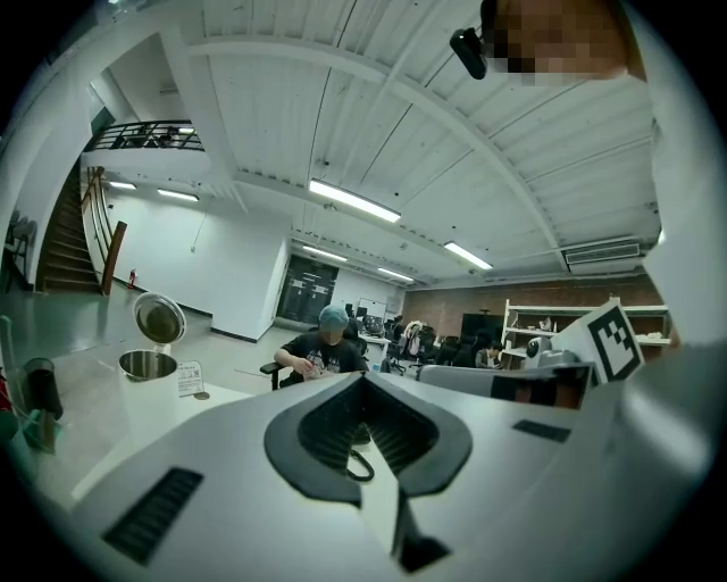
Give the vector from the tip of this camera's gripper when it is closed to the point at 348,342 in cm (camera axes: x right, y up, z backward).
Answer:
(-12.0, -34.9, -116.8)

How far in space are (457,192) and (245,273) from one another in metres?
3.966

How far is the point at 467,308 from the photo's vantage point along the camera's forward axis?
4156 mm

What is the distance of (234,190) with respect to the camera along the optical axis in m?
2.292

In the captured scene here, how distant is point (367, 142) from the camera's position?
1.489m

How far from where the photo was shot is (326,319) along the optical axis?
45.72 inches

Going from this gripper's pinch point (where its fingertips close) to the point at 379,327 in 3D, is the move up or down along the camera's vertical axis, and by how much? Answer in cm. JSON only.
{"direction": "down", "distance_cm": 66.2}

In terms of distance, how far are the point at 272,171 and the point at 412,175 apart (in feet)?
6.679

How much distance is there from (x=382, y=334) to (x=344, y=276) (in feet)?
7.090

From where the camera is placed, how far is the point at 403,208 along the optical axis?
2497mm

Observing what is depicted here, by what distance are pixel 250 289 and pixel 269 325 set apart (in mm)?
1763

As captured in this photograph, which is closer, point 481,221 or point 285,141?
point 285,141

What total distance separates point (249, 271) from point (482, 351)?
4576mm

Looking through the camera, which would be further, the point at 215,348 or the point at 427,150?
the point at 215,348

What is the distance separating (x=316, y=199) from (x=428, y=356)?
4035 mm

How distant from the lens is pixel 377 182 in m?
2.070

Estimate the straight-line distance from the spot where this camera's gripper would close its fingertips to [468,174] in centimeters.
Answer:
228.0

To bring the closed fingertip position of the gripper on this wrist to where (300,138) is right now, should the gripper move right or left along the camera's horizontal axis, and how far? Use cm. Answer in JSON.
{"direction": "left", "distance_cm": 71.7}

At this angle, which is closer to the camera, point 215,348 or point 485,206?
point 485,206

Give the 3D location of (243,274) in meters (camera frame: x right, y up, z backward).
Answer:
(-2.477, 0.327, -3.153)

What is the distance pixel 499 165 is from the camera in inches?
43.07

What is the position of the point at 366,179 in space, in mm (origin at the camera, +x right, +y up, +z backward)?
(47, 1478, -2048)

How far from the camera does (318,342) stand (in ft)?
3.881

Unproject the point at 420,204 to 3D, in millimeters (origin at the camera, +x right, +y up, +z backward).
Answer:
(849, 1263, -2290)

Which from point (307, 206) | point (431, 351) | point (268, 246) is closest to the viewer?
point (307, 206)

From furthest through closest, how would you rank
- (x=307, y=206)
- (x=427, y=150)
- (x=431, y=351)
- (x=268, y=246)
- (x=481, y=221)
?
(x=431, y=351)
(x=268, y=246)
(x=307, y=206)
(x=481, y=221)
(x=427, y=150)

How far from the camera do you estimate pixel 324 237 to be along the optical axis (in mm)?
4363
